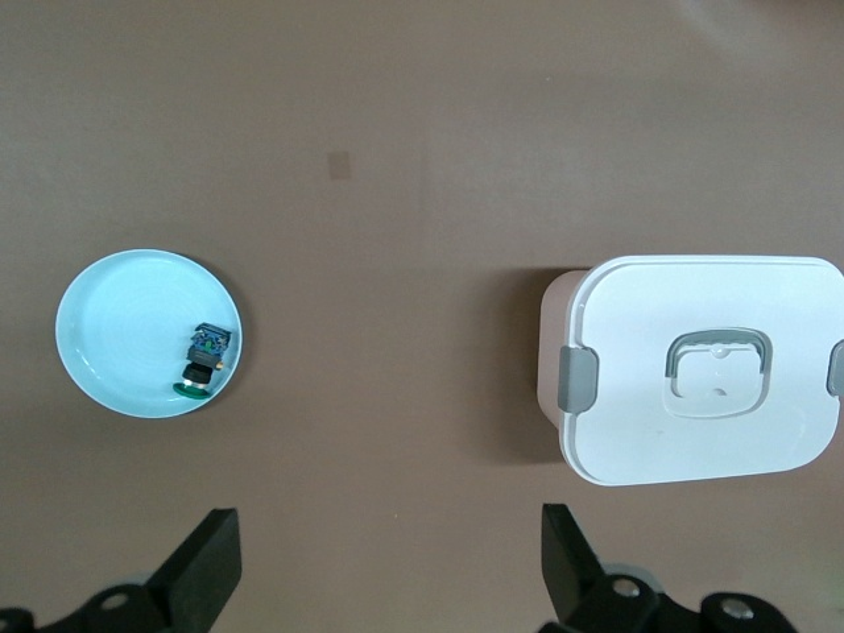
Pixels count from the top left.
### Estimate the blue plate at (129, 313)'s real width, not how big it looks in the image. (in centimetres) Leave out the unit.
18.6

### How far does the blue plate at (129, 313) lie from the point of view of this shot? (in centimetres) Leave out the unit.
55.1

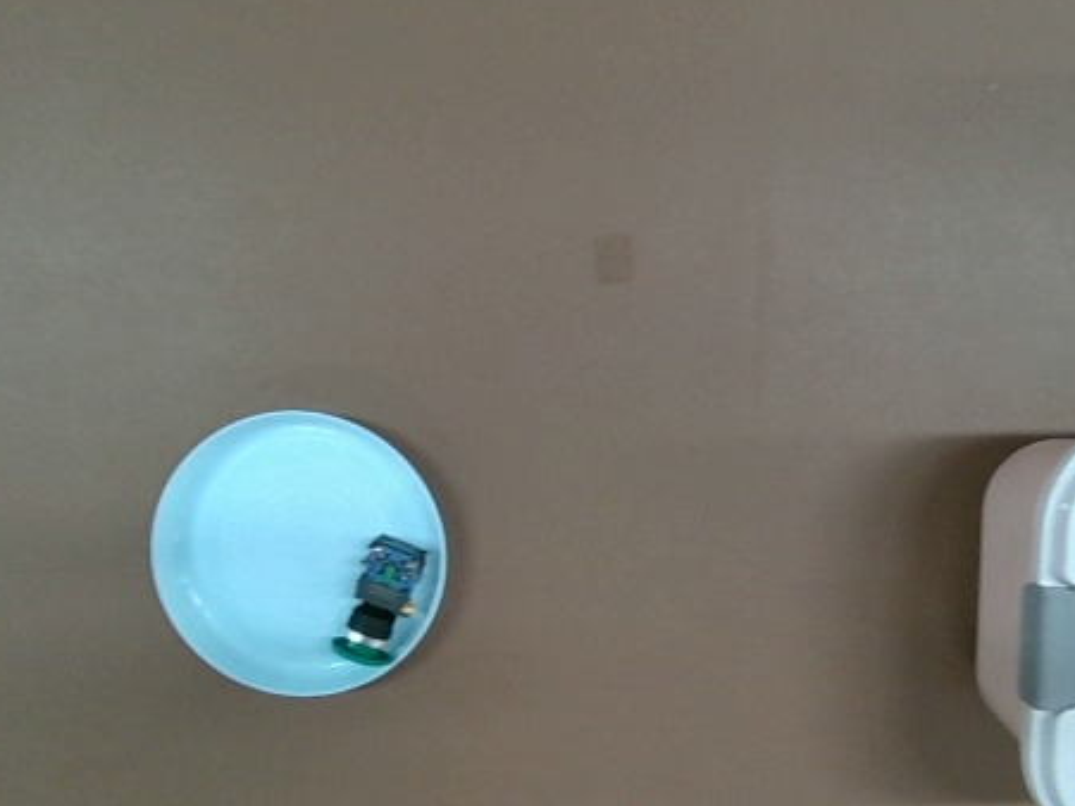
### How far does the blue plate at (270, 513) lie from the point of view of this shot? (in centimetres) Leave out the unit.
59.7

